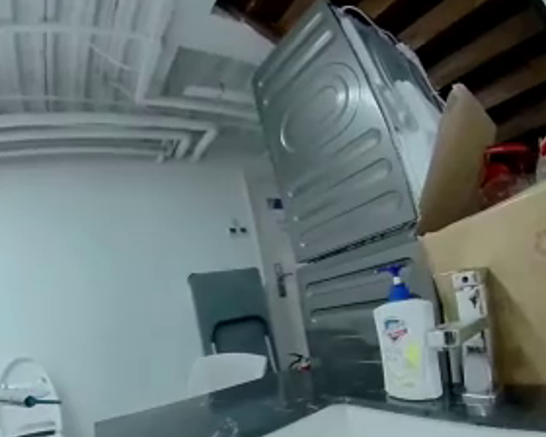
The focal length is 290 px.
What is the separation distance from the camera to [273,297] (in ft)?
9.152

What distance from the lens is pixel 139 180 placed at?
8.186 feet

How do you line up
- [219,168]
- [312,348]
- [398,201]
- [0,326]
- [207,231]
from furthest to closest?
[219,168] > [207,231] > [0,326] > [312,348] > [398,201]

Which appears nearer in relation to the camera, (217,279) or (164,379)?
(164,379)

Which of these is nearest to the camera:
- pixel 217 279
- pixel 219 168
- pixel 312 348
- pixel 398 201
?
pixel 398 201

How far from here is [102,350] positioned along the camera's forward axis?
173.9 centimetres

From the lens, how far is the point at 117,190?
7.697ft

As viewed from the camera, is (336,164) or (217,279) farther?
(217,279)

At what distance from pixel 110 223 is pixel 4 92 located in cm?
134.3

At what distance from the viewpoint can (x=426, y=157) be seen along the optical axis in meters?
0.808

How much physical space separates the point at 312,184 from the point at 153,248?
67.60 inches

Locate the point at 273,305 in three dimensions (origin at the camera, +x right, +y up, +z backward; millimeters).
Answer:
(21, -826, -2753)

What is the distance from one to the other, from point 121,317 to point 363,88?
2.056m

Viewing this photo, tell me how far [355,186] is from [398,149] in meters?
0.164

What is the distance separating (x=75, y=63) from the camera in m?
1.839

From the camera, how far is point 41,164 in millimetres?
2054

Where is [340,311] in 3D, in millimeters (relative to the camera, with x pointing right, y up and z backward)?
(227, -295, -932)

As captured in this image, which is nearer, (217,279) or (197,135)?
(217,279)

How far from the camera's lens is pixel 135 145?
2.483 m

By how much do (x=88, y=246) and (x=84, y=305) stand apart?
0.466m

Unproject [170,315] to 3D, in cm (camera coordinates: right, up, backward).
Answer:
(-80.9, -74.7, -214.2)

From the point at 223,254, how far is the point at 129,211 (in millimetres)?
914

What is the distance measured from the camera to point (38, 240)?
180.6 centimetres
